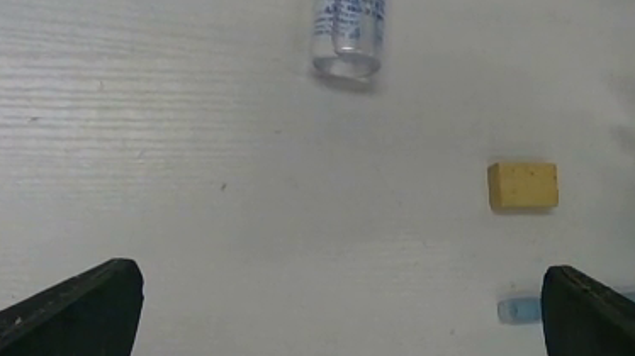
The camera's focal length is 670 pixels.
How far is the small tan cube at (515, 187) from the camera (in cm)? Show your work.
True size ≈ 3.5 cm
Edges: (489, 187), (557, 187)
Size in the image = 557 - 489 = 68 px
Depth = focal length * true size / size in the image = 670 * 3.5 / 68 = 34.5 cm
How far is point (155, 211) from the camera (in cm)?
28.5
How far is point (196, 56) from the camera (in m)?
0.300
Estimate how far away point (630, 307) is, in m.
0.113
